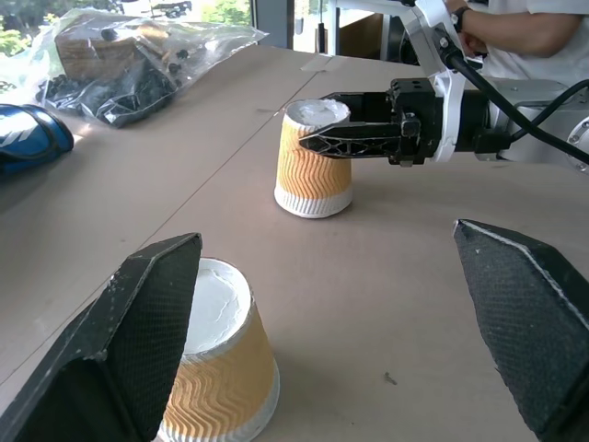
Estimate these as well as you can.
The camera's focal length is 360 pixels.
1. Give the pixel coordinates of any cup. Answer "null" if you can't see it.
(x=220, y=365)
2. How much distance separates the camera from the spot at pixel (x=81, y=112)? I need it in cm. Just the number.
45.5
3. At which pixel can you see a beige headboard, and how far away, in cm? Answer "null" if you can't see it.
null
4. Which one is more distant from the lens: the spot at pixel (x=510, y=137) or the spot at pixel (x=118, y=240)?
spot at pixel (x=118, y=240)
